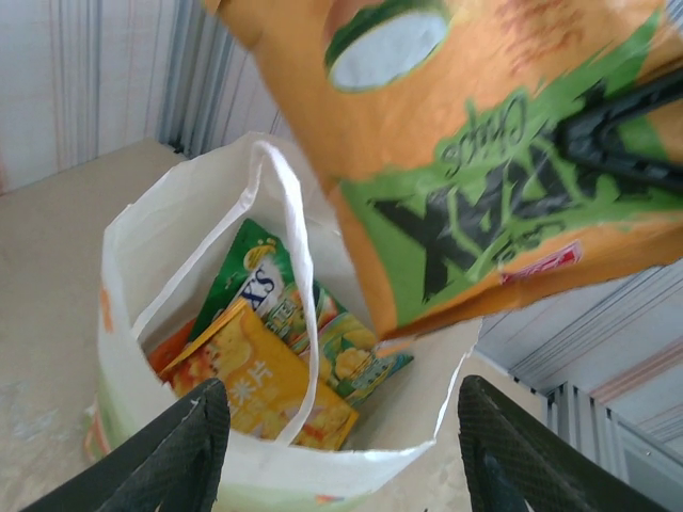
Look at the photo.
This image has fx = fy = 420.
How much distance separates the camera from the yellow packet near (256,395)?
I'd say 12.3 in.
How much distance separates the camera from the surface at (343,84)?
I'd say 5.6 in.
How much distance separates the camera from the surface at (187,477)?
I'd say 3.2 in.
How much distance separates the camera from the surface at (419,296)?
I'd say 6.8 in.
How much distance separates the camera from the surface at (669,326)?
I'd say 21.2 in.
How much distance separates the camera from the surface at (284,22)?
I'd say 5.5 in.
